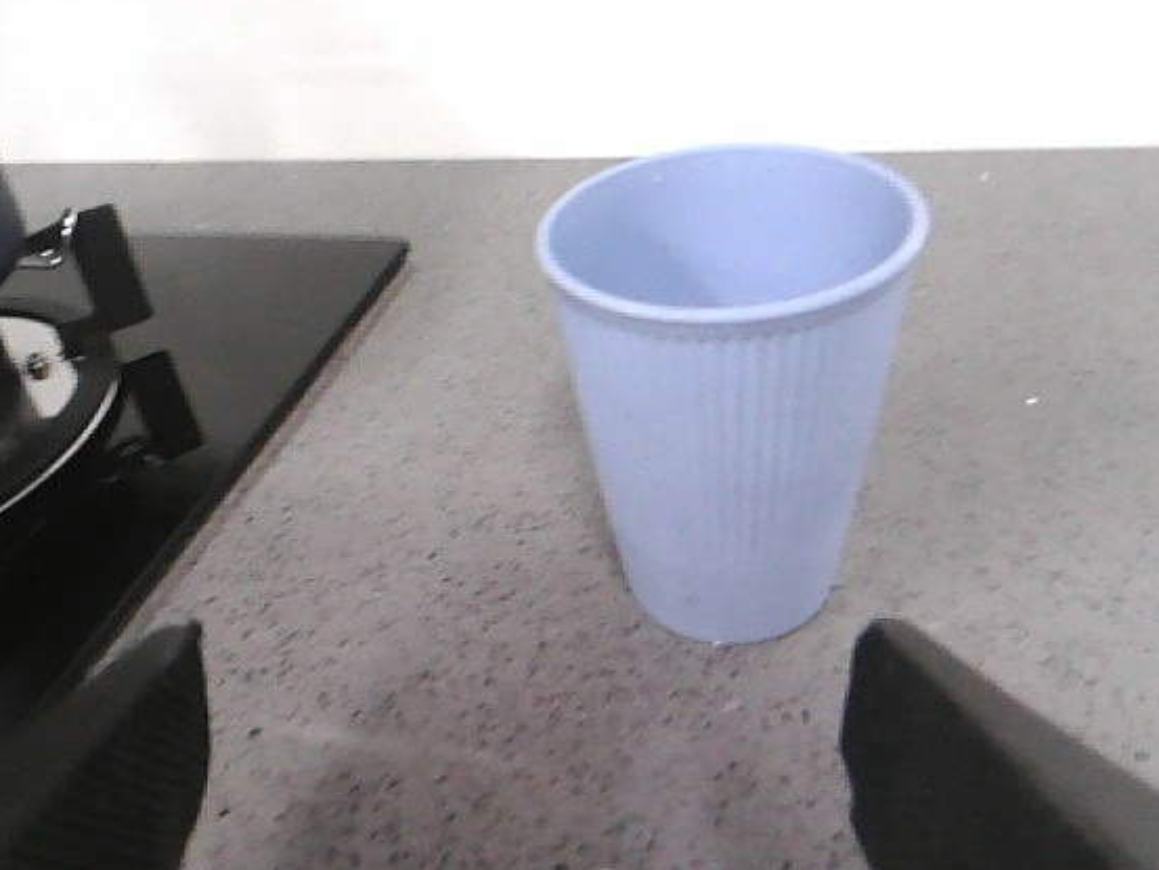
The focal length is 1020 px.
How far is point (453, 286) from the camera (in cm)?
44.6
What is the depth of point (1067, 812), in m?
0.075
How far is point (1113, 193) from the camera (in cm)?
42.8
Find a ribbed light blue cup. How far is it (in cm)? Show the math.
Position in the image: (730, 281)
Edges: (637, 599), (755, 144)
Size in the image = √((755 − 637)² + (599 − 144)²) = 470 px
Real size ≈ 12.0 cm
Distance = focal length × real size ÷ size in the image = 1020 × 12.0 ÷ 470 = 26.0 cm
